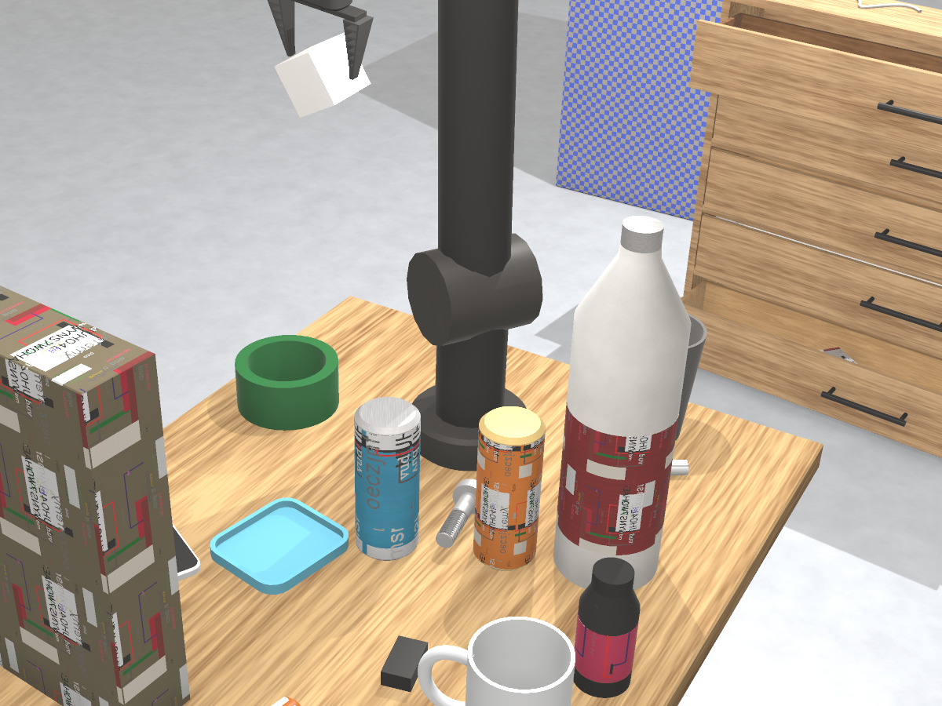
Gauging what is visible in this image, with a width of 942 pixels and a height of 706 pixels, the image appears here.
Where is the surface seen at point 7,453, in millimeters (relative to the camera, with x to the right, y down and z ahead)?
(-297, 64, 845)

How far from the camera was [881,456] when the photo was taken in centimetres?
234.8

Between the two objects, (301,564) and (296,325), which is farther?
(296,325)

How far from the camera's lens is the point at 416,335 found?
4.677 ft

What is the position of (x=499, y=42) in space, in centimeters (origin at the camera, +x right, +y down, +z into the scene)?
(2.3, -24.5, 104.3)

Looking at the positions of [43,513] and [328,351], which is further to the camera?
[328,351]

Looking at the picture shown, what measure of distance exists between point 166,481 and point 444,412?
398mm

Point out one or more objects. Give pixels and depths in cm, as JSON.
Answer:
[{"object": "block", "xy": [403, 664], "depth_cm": 98.1}, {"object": "bottle", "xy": [622, 411], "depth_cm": 98.6}]

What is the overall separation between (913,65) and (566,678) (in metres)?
1.67

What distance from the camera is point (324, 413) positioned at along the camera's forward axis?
4.177ft

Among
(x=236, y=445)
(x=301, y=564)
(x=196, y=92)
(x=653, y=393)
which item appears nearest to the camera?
(x=653, y=393)

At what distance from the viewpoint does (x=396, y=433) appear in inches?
40.69

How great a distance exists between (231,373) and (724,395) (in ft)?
3.07

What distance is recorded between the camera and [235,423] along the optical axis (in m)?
1.27

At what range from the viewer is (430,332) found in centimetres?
116.8

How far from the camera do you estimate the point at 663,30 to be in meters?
3.00

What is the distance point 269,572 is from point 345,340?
0.39 metres

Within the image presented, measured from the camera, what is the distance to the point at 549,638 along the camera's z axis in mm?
920
